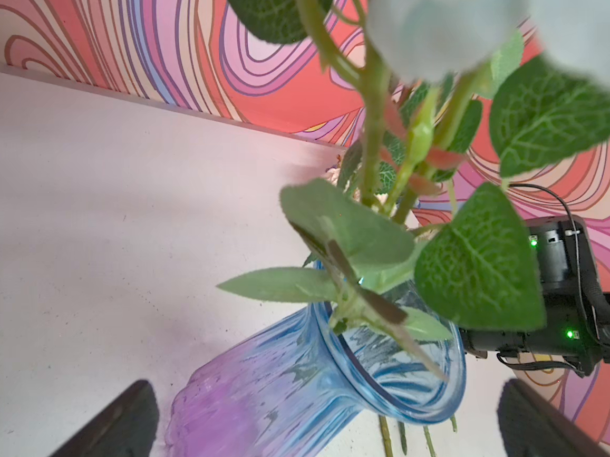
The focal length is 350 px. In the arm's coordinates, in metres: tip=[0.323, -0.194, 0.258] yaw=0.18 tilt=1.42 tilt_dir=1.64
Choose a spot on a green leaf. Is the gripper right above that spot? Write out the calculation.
Green leaf: at (477, 268)
Spot straight below the gripper: below the picture
Gap right in the picture ≈ 0.002 m
Gap up in the picture ≈ 0.008 m
Picture right, in the arm's axes = (cos(yaw), sin(yaw)) = (cos(0.18), sin(0.18)) = (0.984, 0.179)
Picture up, in the arm's axes = (-sin(yaw), cos(yaw)) = (-0.179, 0.984)
Move = gap right × picture right + gap up × picture up = 0.002 × (0.984, 0.179) + 0.008 × (-0.179, 0.984) = (0.001, 0.008) m
New position = tip + move = (0.323, -0.194) + (0.001, 0.008) = (0.324, -0.186) m
Length of the move = √(0.001² + 0.008²) = 0.008 m
Lined up (within 0.02 m)? 0.008 < 0.02, so yes
